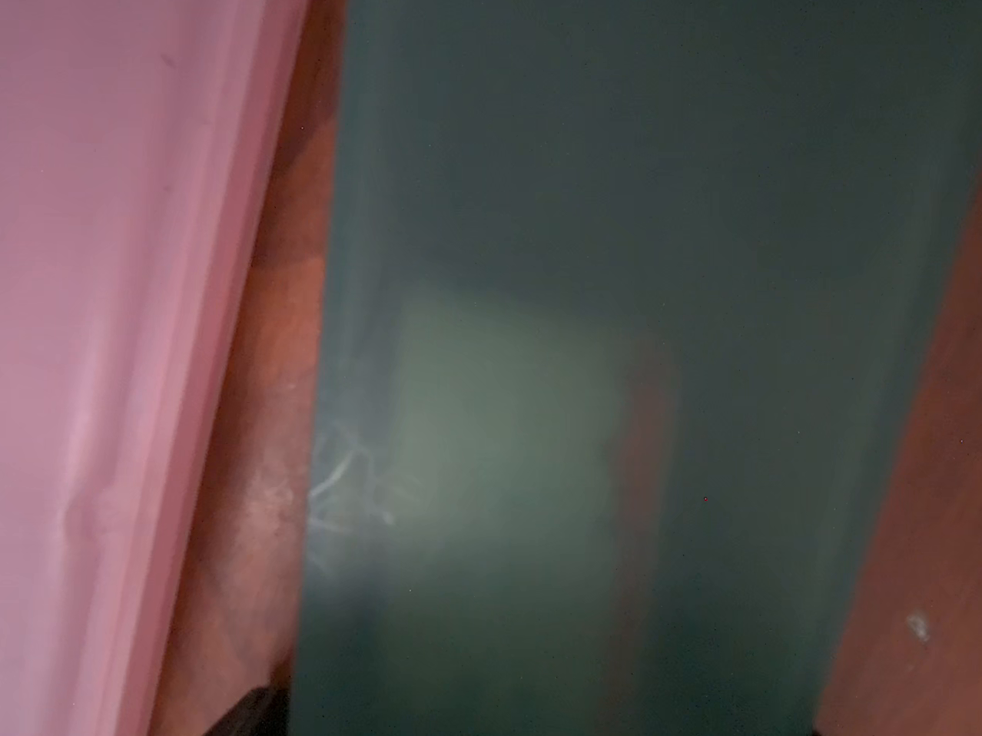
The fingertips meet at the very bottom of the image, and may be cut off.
What direction, left or right, puts the gripper in line with the pink pencil case at [36, 122]? -> Left, I think.
Would moving the gripper 0.92 centimeters in its pointing direction leave it still before the pink pencil case at [36, 122]? True or false? -> true
Compute the up-down displacement of the pink pencil case at [36, 122] from the gripper's pointing axis in the gripper frame. -> Roughly 9.1 centimeters up.
